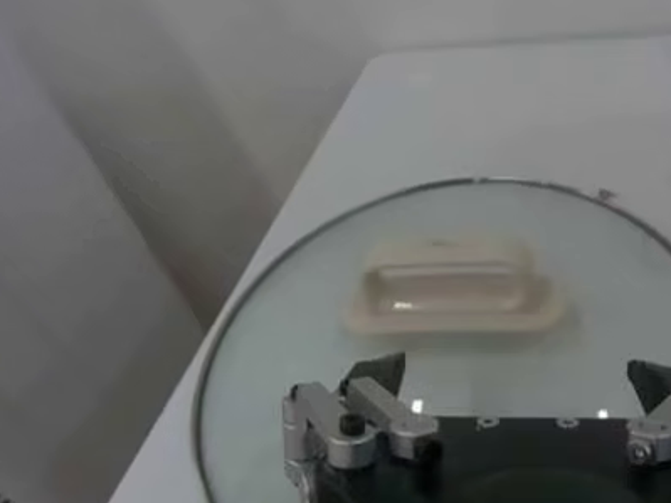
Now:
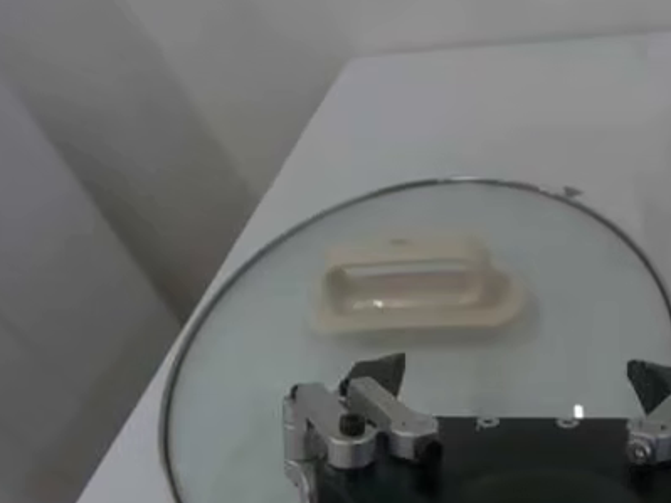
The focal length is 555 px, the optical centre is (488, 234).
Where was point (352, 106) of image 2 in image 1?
[379, 103]
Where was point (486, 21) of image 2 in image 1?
[515, 19]
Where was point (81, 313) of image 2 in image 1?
[104, 306]
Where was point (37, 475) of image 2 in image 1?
[59, 467]
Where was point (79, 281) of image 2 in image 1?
[103, 274]
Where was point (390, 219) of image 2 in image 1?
[422, 218]
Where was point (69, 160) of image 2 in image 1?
[93, 153]
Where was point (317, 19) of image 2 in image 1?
[344, 15]
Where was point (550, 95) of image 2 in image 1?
[581, 95]
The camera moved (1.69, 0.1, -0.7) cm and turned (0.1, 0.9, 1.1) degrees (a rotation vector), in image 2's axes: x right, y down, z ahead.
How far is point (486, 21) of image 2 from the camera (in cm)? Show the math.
Same point in image 1: (515, 19)
Lens distortion: small
With the camera's turn undone = (515, 19) rotated by (-0.1, -0.9, -1.1) degrees = (502, 20)
Shift in x = 502 − 486 = 16 px
Pixels from centre = 502 − 488 = 14 px
Depth = (focal length × move right − pixels from centre × move ahead) ÷ shift = (555 × 1.69 − 14 × (-0.7)) ÷ 16 = (937.95 − (-9.8)) ÷ 16 = 947.75 ÷ 16 = 59.2 cm
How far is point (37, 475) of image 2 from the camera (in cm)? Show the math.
Same point in image 1: (59, 467)
Lens distortion: small
With the camera's turn undone = (59, 467) rotated by (-0.1, -0.9, -1.1) degrees = (49, 479)
Shift in x = 49 − 37 = 12 px
Pixels from centre = 49 − 488 = -439 px
Depth = (focal length × move right − pixels from centre × move ahead) ÷ shift = (555 × 1.69 − (-439) × (-0.7)) ÷ 12 = (937.95 − 307.3) ÷ 12 = 630.65 ÷ 12 = 52.6 cm
